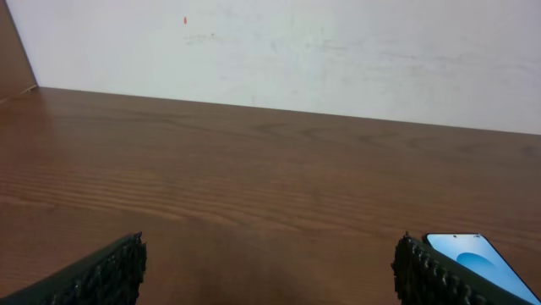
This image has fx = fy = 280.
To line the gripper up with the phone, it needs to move 22 cm to the right.
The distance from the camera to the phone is 30 cm.
